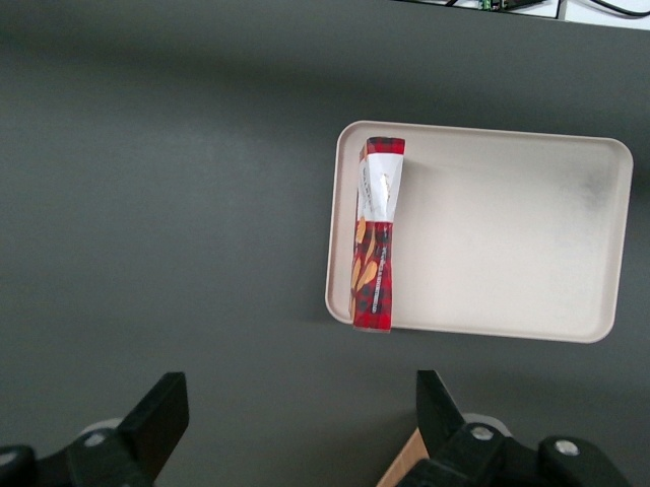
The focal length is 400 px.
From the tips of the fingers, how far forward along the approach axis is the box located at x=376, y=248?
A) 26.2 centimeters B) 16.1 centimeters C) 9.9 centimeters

A)

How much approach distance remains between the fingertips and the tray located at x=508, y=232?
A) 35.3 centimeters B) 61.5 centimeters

A)

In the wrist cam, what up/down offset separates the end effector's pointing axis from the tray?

1.5 centimeters up

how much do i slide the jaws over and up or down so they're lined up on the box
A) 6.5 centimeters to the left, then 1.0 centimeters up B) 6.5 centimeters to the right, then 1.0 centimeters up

B)

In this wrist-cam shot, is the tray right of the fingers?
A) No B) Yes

B)

